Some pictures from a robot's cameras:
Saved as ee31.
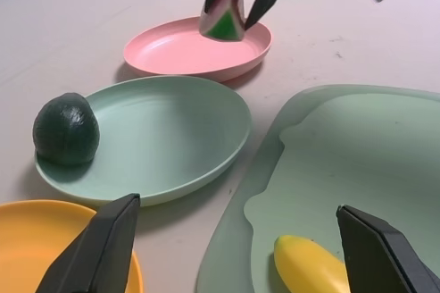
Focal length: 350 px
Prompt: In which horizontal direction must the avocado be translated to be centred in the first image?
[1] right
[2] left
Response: 1

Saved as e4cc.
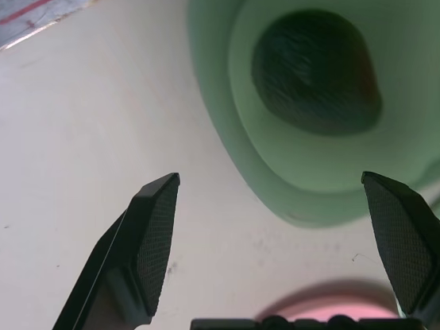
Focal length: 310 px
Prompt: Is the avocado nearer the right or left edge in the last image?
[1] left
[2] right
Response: 2

